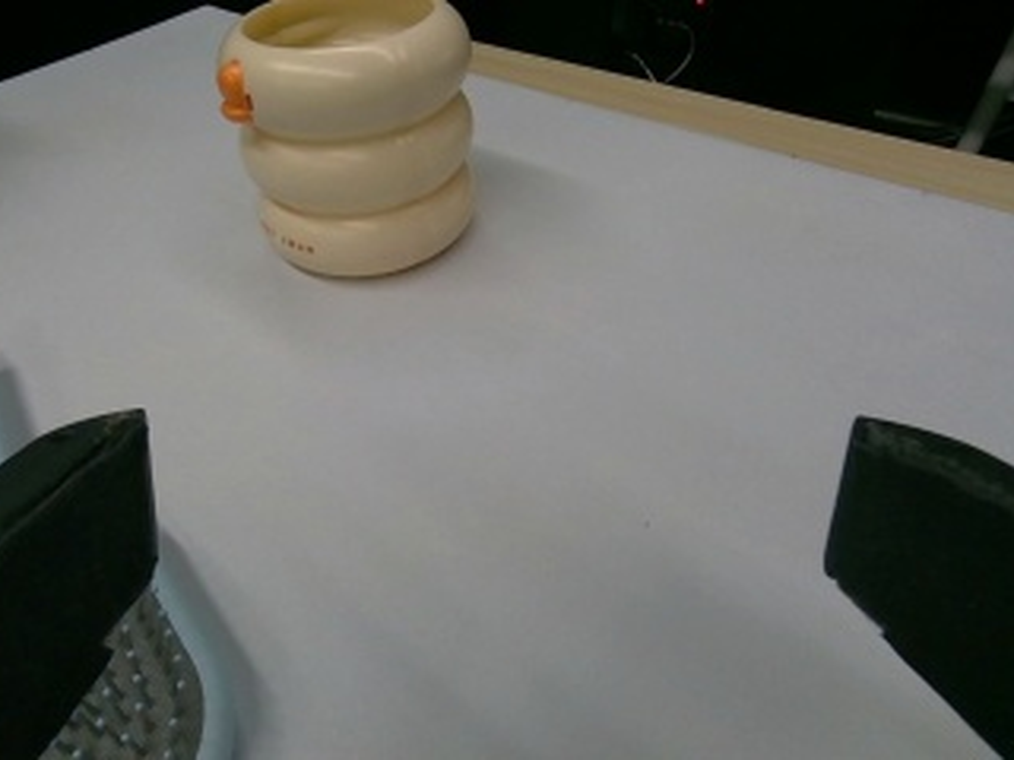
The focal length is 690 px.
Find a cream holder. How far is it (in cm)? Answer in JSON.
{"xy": [343, 71], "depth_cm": 24.4}
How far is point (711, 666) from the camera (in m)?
0.17
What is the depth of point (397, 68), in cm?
24.9
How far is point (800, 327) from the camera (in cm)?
26.3
